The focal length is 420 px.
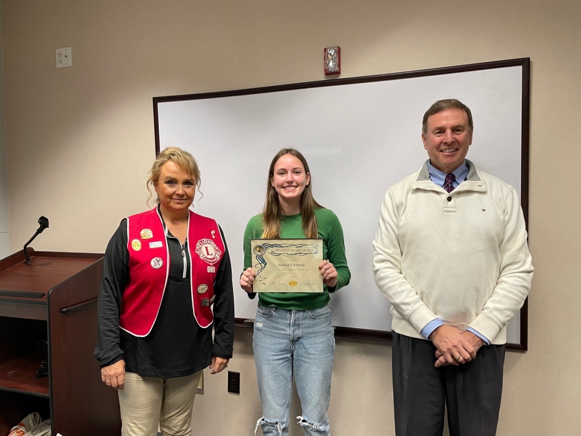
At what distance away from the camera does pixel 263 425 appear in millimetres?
1758

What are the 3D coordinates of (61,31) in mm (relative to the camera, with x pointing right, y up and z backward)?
(-1486, 1204, -2734)

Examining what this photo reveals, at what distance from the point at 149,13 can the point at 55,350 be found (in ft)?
6.29

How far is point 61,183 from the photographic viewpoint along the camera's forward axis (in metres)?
2.79

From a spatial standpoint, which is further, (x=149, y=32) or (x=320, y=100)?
(x=149, y=32)

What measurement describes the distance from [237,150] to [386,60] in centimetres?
89

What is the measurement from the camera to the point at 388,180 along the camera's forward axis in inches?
79.4

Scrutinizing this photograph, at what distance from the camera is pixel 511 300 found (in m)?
1.47

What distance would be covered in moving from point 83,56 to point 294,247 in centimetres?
204

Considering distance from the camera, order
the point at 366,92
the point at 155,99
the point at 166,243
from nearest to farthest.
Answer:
the point at 166,243
the point at 366,92
the point at 155,99

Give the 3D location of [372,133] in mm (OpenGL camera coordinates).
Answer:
(395, 406, -2029)

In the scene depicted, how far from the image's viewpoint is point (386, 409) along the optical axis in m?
2.10

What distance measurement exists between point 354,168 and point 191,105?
100 cm

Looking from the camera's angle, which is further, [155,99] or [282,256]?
[155,99]

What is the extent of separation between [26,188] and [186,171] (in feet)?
6.30

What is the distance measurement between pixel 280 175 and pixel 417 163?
0.69m

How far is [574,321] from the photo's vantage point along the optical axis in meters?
1.81

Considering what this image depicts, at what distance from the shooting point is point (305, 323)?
66.6 inches

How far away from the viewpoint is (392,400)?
2.08m

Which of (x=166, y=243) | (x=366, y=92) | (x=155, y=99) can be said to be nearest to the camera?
(x=166, y=243)

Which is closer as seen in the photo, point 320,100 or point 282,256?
point 282,256

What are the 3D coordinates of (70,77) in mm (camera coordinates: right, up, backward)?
(-1427, 907, -2734)

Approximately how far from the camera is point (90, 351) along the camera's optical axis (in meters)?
2.13
